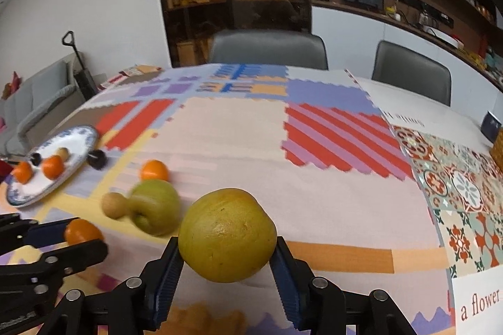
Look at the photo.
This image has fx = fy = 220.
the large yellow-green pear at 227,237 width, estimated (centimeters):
4
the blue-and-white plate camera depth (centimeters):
33
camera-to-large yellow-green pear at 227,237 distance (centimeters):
9
